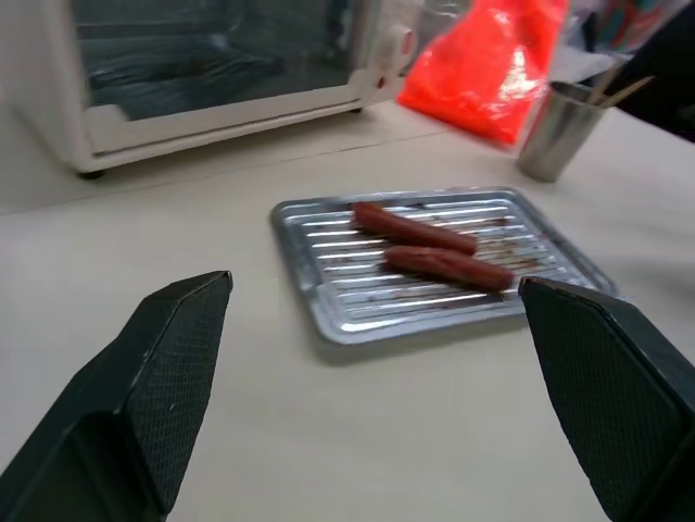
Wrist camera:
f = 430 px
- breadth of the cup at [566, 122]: 4.8 centimetres
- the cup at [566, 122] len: 9.6 centimetres
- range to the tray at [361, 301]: 25.0 centimetres
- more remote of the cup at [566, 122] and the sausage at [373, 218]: The cup
